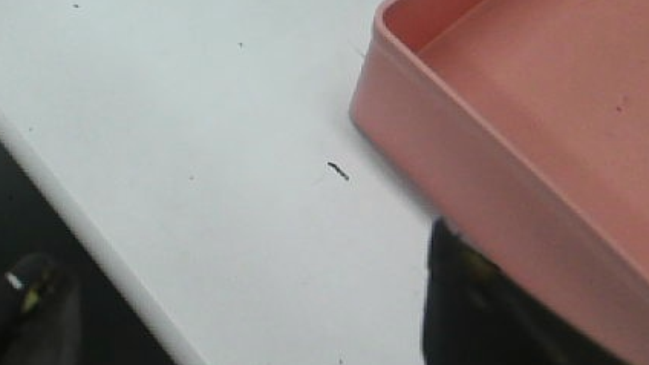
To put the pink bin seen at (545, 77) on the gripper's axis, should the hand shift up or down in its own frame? You'd move down.
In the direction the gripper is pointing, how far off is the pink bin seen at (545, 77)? That'd be 0.360 m.
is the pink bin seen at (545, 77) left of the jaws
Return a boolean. false
